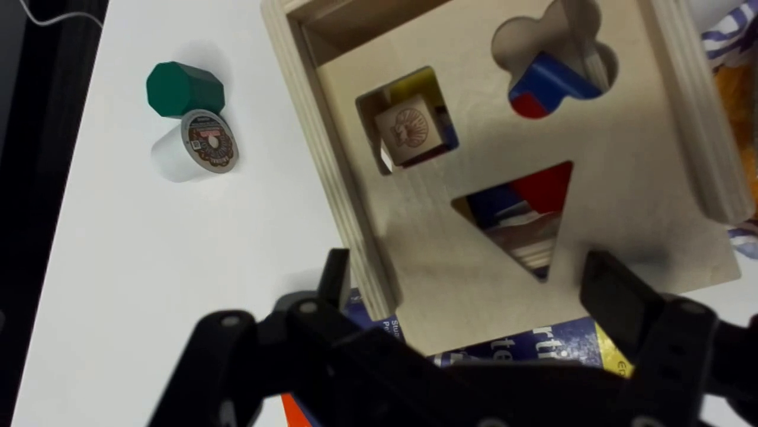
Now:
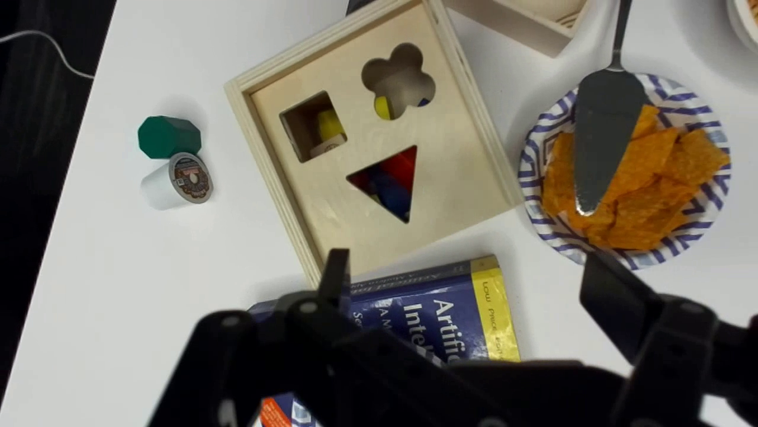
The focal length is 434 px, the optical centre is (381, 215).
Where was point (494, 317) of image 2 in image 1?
hidden
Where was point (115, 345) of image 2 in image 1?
[130, 342]
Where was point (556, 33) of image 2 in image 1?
out of view
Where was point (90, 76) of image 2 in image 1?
hidden
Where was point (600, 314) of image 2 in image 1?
on the gripper
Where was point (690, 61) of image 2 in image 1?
out of view
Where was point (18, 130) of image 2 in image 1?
[65, 115]
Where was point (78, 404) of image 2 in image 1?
[91, 407]
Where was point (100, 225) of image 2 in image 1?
[111, 201]
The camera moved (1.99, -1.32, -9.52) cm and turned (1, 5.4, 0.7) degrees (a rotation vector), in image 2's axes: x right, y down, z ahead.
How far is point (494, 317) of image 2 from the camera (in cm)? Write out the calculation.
Same point in image 1: hidden, so can't triangulate
Estimated depth ≈ 35.3 cm
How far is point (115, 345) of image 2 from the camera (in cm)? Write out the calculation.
Same point in image 1: (130, 342)
Lens distortion: small
Corrected for the turn = (130, 342) rotated by (-1, -5.4, -0.7) degrees = (72, 362)
Parallax in x = 72 − 115 = -43 px
Pixels from centre = 72 − 381 = -309 px
Depth = (focal length × move right − pixels from centre × move ahead) / parallax = (434 × 1.99 − (-309) × (-9.52)) / (-43) = (863.66 − 2941.68) / (-43) = -2078.02 / (-43) = 48.3 cm
